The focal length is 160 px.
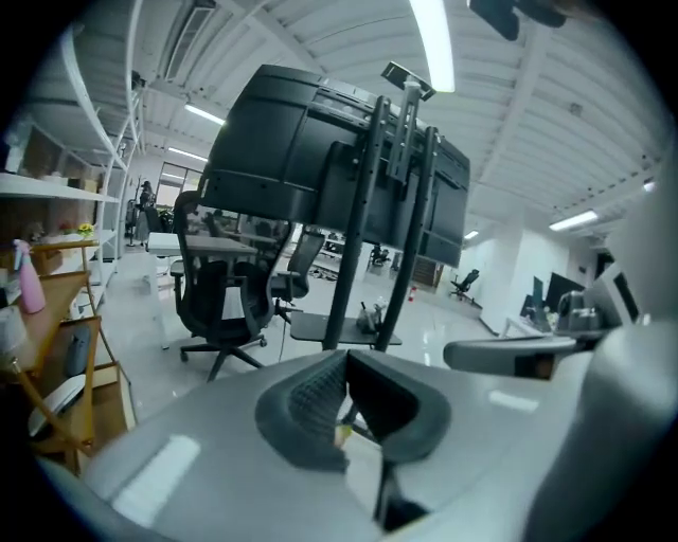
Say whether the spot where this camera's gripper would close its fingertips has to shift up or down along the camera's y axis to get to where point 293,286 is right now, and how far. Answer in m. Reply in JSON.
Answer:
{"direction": "down", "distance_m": 0.096}

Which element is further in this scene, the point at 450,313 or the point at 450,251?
the point at 450,313

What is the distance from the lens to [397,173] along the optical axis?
0.465m

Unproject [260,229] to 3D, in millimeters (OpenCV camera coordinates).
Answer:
(-375, -189, 669)

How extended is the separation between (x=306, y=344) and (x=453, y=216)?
1428 millimetres

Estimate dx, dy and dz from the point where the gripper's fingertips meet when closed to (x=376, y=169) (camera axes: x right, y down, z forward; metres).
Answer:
(0.089, -0.340, 0.295)

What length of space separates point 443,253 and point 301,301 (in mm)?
1965

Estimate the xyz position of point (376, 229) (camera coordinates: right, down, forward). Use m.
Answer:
(0.116, -0.141, 0.528)

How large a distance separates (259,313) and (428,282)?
4982 millimetres

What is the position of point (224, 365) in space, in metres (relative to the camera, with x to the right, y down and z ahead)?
(-0.779, 0.628, 0.816)

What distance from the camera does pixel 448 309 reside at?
3583 millimetres

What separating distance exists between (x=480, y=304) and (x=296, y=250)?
14.774 ft

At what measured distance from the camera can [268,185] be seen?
0.421 metres

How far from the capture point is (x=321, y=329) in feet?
1.894

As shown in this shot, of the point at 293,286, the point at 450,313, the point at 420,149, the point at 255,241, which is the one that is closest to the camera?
the point at 420,149

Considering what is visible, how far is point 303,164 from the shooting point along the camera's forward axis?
45.2 centimetres

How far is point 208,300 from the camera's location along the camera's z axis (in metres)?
0.577

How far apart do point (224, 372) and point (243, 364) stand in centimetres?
14.0

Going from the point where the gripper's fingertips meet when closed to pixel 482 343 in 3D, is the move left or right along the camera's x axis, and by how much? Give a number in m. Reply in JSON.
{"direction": "right", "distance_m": 0.094}

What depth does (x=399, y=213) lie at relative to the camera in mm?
542

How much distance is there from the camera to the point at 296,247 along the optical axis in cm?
173.2

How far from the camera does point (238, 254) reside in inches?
25.31

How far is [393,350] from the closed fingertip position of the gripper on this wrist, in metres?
1.710

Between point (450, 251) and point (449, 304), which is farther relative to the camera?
point (449, 304)

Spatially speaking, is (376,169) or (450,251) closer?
(376,169)

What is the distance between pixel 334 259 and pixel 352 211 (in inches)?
181.70

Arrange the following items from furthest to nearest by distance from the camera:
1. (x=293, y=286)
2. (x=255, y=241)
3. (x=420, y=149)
(x=293, y=286), (x=255, y=241), (x=420, y=149)
